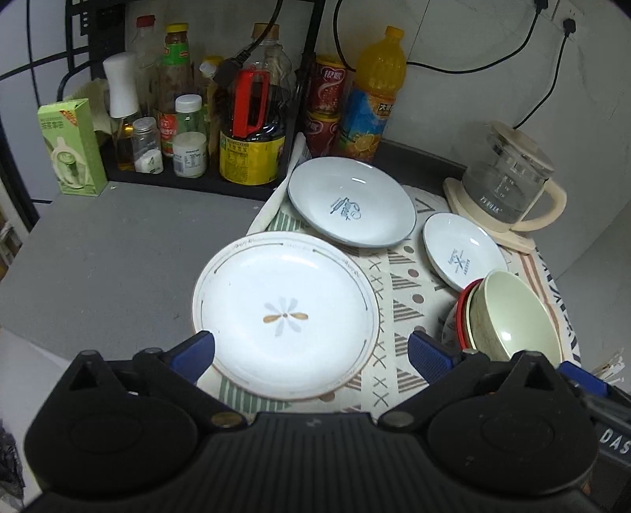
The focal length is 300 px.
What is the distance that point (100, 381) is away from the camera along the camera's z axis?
6.4cm

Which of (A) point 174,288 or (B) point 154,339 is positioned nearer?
(B) point 154,339

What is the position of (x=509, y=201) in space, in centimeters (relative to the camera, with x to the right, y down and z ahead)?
(34.5, -10.9, 42.3)

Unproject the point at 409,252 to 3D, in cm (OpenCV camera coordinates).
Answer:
(14.7, -1.7, 42.7)

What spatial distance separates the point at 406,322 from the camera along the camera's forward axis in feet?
1.145

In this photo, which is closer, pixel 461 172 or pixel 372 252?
pixel 372 252

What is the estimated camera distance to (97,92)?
14.65 inches

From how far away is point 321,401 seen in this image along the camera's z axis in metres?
0.267

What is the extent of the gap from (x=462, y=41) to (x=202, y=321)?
0.601 metres

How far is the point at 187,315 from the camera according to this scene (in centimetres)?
30.1

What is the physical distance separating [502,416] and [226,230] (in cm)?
38.1

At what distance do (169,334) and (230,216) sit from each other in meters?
0.189

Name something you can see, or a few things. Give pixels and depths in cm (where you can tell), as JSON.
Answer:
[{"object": "green box", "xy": [71, 148], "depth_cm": 29.6}, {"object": "large white plate", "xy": [286, 314], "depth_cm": 31.9}, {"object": "patterned cloth", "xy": [398, 316], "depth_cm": 35.1}, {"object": "glass kettle", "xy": [513, 186]}, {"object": "grey counter", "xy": [118, 257], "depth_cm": 32.3}, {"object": "pale green bowl", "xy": [513, 316], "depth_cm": 30.9}]

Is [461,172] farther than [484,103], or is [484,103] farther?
[461,172]

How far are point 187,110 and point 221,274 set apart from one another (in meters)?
0.234

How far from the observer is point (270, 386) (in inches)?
9.98

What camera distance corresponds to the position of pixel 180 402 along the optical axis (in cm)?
6.5

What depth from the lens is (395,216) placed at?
1.446 ft
